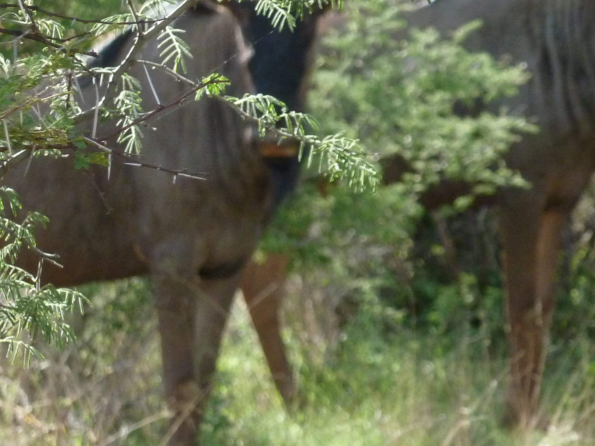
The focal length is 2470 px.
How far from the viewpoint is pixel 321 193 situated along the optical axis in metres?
10.1

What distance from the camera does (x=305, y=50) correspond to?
841 cm

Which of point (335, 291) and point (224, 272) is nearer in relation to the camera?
point (224, 272)

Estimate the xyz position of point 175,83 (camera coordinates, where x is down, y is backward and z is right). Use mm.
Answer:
(-488, -8637, -429)

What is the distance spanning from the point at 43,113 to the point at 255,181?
3.50 meters

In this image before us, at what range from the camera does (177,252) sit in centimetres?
858

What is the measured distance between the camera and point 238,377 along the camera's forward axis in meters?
11.7

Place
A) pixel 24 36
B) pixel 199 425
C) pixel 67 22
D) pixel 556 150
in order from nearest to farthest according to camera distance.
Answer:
pixel 24 36, pixel 67 22, pixel 199 425, pixel 556 150

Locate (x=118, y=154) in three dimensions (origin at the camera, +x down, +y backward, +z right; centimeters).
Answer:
(-10, -380, -28)

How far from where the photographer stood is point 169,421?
28.8ft

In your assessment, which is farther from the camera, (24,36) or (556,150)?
(556,150)

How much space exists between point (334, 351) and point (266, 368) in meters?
0.45

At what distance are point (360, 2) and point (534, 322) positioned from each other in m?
1.86

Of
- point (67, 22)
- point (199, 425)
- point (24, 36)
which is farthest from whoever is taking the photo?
point (199, 425)

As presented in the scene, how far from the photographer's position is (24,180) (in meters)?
8.06

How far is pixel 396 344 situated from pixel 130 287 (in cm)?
211

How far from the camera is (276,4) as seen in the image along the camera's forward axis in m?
3.60

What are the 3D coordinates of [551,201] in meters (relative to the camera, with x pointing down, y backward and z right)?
(-0.10, -11.47, 1.18)

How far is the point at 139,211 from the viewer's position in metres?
8.68

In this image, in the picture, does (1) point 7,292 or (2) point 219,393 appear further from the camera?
(2) point 219,393

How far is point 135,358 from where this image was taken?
1036cm

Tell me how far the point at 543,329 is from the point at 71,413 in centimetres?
238

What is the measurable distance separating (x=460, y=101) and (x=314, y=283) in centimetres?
165
